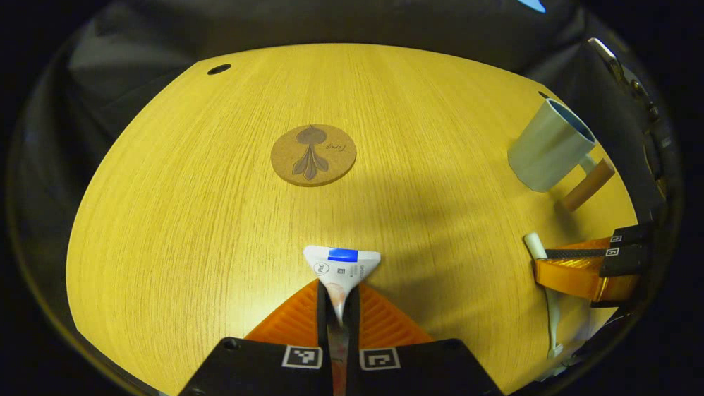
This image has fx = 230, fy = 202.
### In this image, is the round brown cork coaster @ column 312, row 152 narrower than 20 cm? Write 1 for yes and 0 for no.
1

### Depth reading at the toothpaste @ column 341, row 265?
13.6 cm.

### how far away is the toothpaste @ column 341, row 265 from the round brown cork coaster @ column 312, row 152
13.0 cm.

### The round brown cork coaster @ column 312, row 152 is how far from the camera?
21.6 cm.

